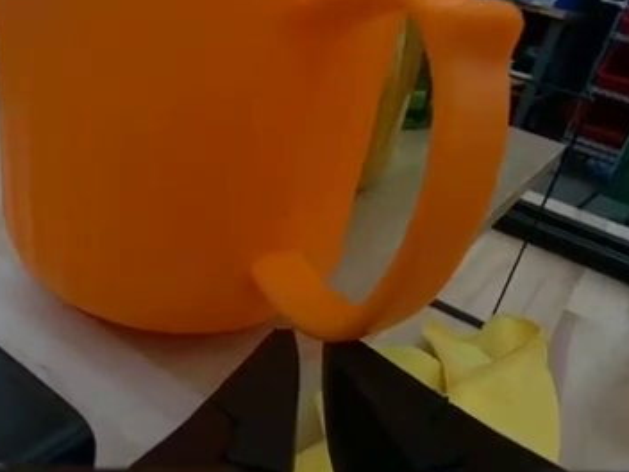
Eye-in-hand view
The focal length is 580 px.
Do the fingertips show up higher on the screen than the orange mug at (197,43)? Nope.
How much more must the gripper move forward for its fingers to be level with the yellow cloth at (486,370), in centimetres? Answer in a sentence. The remaining forward travel before the fingers are even with the yellow cloth at (486,370) is 19.4 centimetres.
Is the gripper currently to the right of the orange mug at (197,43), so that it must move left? Yep.
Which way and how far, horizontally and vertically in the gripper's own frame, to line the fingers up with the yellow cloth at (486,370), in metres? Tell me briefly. Move 0.116 metres to the right and 0.116 metres down.
